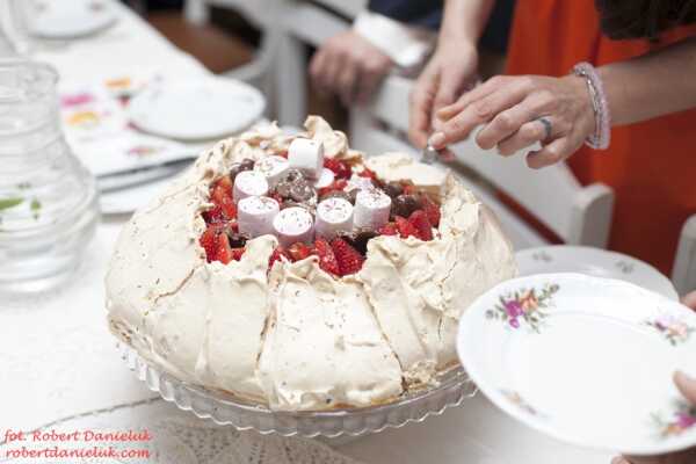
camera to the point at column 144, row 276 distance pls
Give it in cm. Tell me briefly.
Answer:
83.3 centimeters from the camera.
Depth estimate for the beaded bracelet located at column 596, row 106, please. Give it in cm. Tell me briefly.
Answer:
Close to 93.1 centimeters.
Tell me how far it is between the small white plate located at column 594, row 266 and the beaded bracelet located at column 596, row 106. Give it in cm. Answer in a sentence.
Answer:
They're about 13.7 centimeters apart.
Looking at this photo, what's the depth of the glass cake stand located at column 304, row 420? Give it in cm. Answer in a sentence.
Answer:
It's roughly 78.7 centimeters from the lens.
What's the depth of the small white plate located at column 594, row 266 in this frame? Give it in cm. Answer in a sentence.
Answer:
Its depth is about 98.4 centimeters.
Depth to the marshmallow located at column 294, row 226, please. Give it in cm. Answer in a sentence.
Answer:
I'd say 83.8 centimeters.
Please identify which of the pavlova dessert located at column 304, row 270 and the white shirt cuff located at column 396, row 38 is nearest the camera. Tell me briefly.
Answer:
Going with the pavlova dessert.
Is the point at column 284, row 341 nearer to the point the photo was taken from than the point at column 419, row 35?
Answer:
yes
